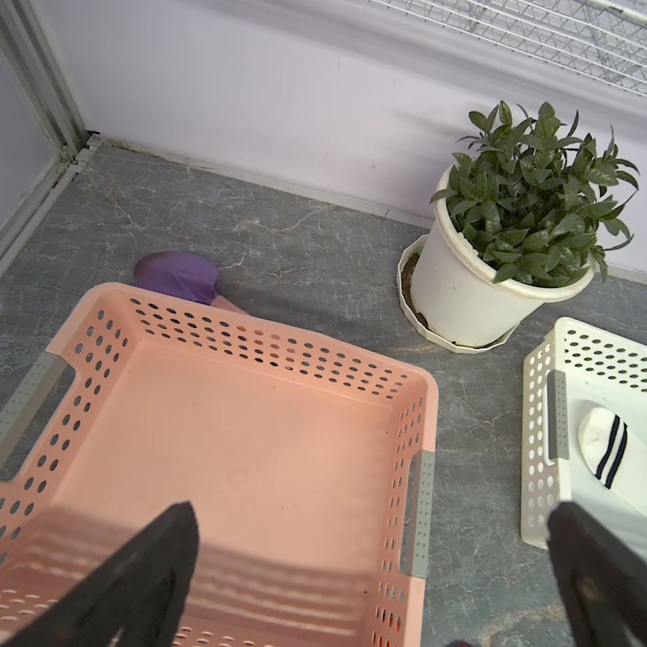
[request] From the camera's view, which way would the potted plant have to be slid to move it away from the gripper, right or left?
[reply] Right.
[request] In the camera image, does the potted plant fail to be on the gripper's right?
[reply] No.
[request] Drag the plant pot seen at (470, 308) horizontally toward the nearest side edge of the frame. Which of its sides is at the front, left or right?
[reply] Right.
